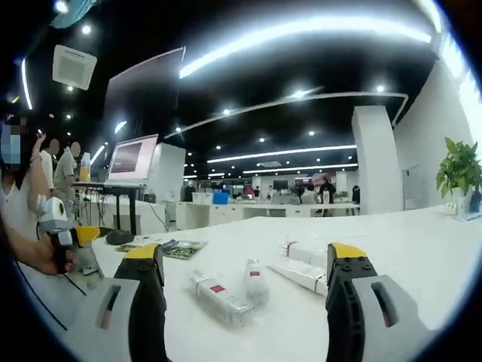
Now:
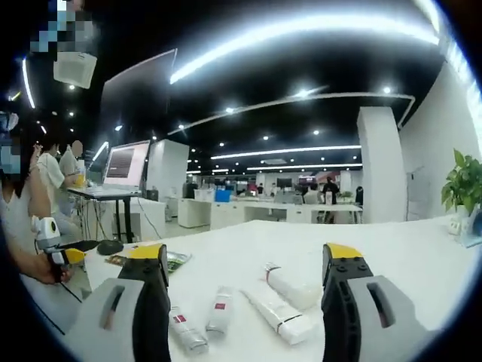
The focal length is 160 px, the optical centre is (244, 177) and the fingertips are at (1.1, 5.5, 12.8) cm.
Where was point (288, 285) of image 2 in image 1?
[311, 253]
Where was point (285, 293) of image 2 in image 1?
[308, 260]
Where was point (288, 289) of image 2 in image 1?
[310, 257]
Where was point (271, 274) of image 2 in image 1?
[292, 248]
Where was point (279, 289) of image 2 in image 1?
[302, 259]
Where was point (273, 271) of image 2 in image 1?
[294, 245]
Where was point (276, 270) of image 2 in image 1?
[296, 244]
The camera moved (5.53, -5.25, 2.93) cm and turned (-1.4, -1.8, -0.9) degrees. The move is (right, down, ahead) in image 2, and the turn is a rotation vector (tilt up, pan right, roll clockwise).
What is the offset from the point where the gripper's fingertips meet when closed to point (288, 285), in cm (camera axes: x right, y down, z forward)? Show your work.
Match in image 1: (311, 253)
Lens distortion: too large to triangulate
Depth by eye ≈ 23.9 cm
Right of the camera ≈ 8.3 cm
Down from the camera ≈ 20.1 cm
Offset = (right, down, depth) − fingertips = (8.3, 20.1, 23.9) − (1.1, 5.5, 12.8) = (7.2, 14.6, 11.1) cm
Between the fingers? no
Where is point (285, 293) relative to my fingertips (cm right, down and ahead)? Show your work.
Match in image 1: (308, 260)
Lens distortion: too large to triangulate
Depth by eye ≈ 23.1 cm
Right of the camera ≈ 7.6 cm
Down from the camera ≈ 21.5 cm
Offset = (right, down, depth) − fingertips = (7.6, 21.5, 23.1) − (1.1, 5.5, 12.8) = (6.5, 16.0, 10.3) cm
Between the fingers? no
